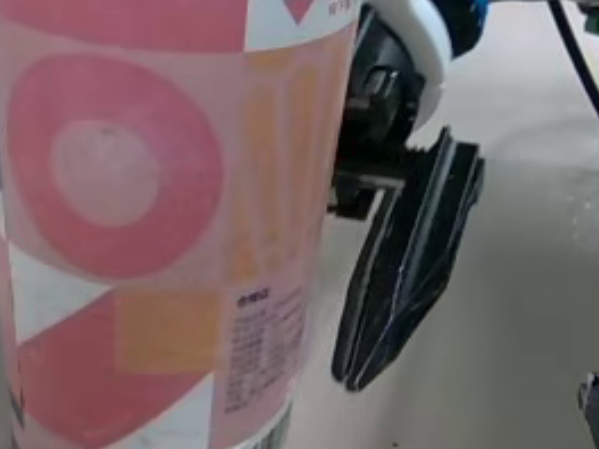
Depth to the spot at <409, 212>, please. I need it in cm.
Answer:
21.7
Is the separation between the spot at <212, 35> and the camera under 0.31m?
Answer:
yep
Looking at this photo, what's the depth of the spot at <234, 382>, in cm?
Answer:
16.8
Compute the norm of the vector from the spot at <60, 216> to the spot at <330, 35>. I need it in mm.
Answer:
53
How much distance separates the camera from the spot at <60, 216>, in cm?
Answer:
14.8
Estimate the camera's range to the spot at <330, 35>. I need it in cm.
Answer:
14.7
